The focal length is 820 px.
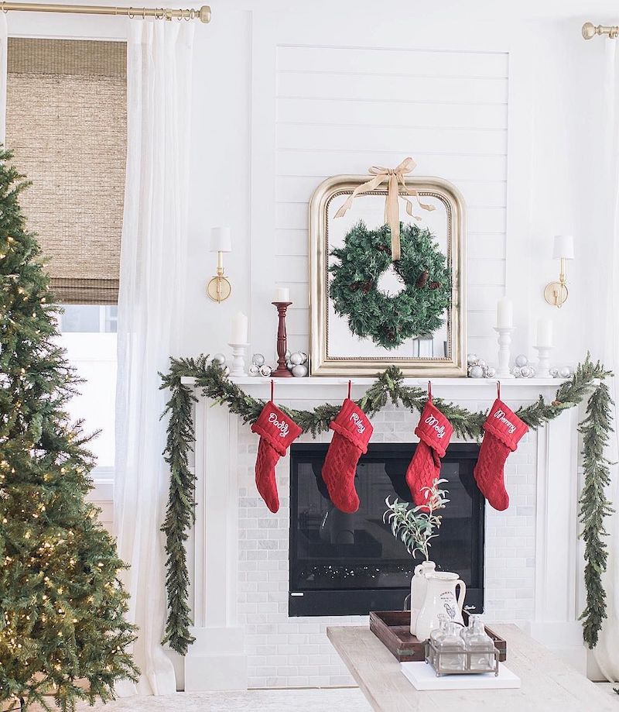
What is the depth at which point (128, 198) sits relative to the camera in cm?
333

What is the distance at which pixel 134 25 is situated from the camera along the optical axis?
331cm

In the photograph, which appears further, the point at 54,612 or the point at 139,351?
the point at 139,351

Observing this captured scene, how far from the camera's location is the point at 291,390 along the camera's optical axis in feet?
11.1

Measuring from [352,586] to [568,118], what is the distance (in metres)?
2.20

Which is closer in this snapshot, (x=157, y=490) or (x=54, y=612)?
(x=54, y=612)

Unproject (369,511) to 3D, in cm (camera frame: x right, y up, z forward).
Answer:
(25, -66, 349)

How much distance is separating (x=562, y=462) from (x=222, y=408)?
4.80ft

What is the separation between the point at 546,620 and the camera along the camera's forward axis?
3.51 m

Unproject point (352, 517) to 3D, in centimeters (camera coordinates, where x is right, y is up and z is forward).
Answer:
(18, -68, 348)

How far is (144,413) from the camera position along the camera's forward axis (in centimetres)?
332

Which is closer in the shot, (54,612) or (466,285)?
(54,612)

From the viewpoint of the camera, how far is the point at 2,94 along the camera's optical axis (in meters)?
3.28

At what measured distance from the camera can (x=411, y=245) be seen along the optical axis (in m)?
3.43

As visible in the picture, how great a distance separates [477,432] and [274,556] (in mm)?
986

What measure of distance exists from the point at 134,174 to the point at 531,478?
208cm

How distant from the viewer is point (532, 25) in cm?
352

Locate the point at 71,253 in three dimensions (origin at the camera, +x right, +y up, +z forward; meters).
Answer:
(-0.99, 0.42, 3.42)

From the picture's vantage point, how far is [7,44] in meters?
3.36

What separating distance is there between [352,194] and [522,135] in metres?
0.79

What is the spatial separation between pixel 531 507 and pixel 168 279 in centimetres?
180
